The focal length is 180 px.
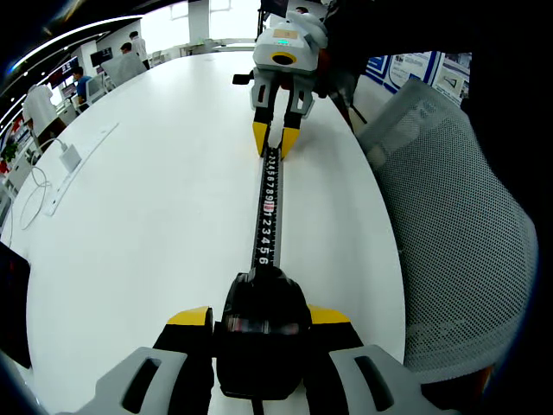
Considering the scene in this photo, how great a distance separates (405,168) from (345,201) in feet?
0.476

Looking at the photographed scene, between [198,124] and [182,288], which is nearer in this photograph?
[182,288]

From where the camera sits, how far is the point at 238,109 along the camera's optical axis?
34.1 centimetres

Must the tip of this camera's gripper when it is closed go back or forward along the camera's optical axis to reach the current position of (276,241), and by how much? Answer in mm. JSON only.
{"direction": "forward", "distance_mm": 71}

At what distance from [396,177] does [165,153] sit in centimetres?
38.8

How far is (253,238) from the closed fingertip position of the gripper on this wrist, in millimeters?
84

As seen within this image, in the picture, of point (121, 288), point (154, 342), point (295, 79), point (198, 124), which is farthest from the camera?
point (198, 124)

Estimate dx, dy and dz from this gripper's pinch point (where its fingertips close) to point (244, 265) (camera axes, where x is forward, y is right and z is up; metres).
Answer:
(0.056, -0.025, 0.014)

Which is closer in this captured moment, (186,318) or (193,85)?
(186,318)

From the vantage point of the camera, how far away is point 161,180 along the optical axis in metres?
0.222

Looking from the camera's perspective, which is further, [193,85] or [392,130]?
[193,85]

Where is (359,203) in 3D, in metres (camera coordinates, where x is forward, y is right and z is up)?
(0.226, 0.125, 0.021)

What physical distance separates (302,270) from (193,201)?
0.145m

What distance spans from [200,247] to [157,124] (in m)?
0.315

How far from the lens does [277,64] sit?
16.5cm

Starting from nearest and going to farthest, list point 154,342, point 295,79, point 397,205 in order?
point 154,342
point 295,79
point 397,205

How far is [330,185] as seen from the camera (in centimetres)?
23.8

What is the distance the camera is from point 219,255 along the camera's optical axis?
175 millimetres

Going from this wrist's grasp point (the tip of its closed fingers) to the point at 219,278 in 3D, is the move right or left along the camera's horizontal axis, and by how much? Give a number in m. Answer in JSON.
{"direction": "left", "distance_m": 0.047}

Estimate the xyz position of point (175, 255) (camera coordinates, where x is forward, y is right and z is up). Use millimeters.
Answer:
(170, -93, -37)

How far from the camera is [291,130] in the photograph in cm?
22.2

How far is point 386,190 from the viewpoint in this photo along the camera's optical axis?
271 mm

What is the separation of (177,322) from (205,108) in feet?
1.349

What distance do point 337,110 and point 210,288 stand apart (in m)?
0.484

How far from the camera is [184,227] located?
18.7 cm

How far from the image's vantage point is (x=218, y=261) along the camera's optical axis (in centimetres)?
17.2

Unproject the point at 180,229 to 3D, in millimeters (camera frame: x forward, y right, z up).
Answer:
(186, -94, -11)
